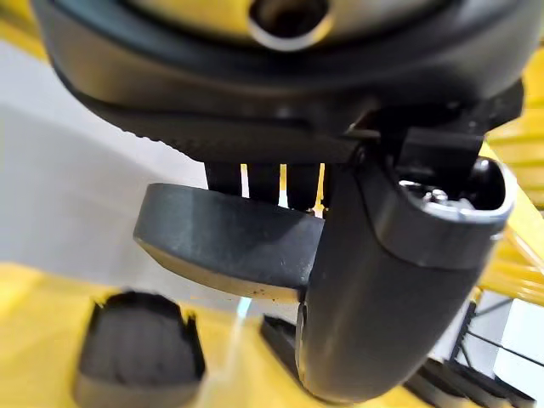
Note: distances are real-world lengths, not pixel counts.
Distance between the spot at (472, 174) and the spot at (276, 261) please
=> Estimated: 5.8 cm.
If you stretched a string from the spot at (188, 263) straight to the spot at (362, 330), how long would it be?
=> The distance is about 5.8 cm.
I'd like the distance from the camera to the spot at (144, 228).
=> 9.8 cm or so.
What distance separates the spot at (402, 366) from the camera?
=> Depth: 7.4 cm.
Which object, the spot at (247, 293) or the spot at (472, 174), has more distance to the camera?
=> Looks like the spot at (247, 293).
what depth is the spot at (362, 330) at
=> Looks like 6.9 cm.
Where along the depth axis is the spot at (188, 263), counting from the camera?
=> Depth: 8.7 cm.
